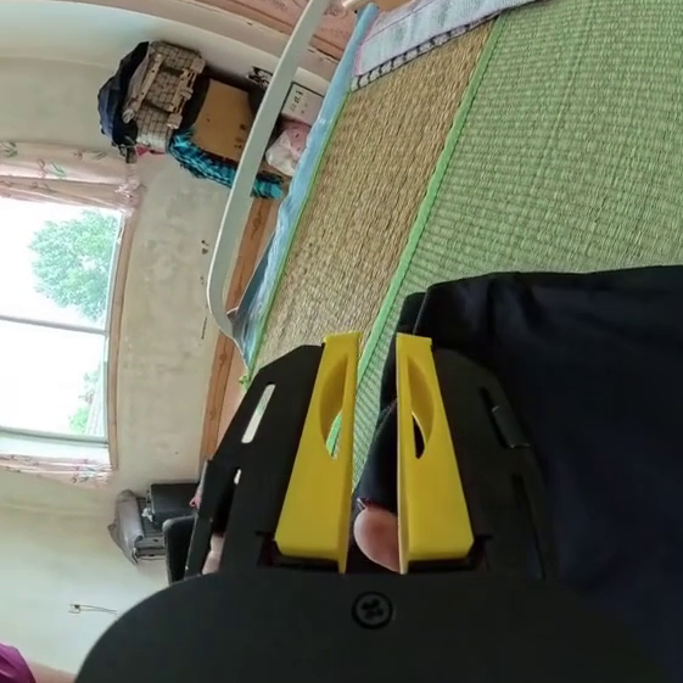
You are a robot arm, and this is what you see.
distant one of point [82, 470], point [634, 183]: point [82, 470]
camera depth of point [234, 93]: 175 cm
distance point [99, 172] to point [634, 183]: 308 cm
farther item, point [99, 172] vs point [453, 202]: point [99, 172]
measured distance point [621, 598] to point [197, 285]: 317 cm
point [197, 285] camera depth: 287 cm
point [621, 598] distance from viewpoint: 12 cm
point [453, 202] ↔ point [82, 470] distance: 434 cm
